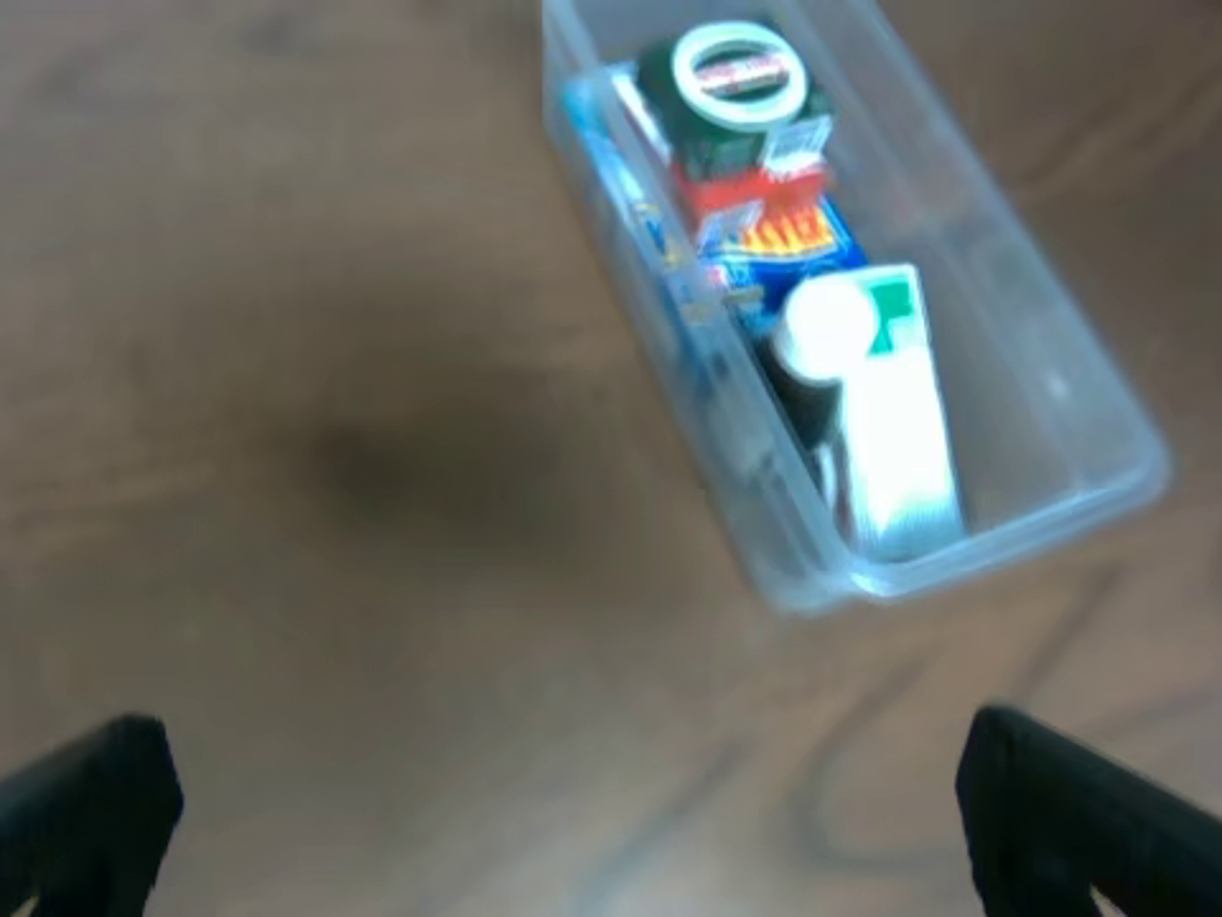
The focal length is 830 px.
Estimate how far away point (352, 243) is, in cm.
41.3
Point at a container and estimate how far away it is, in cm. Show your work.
Pixel: (1055, 436)
Edges: (645, 345), (991, 185)
Apparent size = sqrt((991 - 645)^2 + (345 - 185)^2) = 381 px
Real size ≈ 15.2 cm
Depth = focal length * real size / apparent size = 830 * 15.2 / 381 = 33.1 cm
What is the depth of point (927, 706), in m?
0.344
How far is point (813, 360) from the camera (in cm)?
28.2
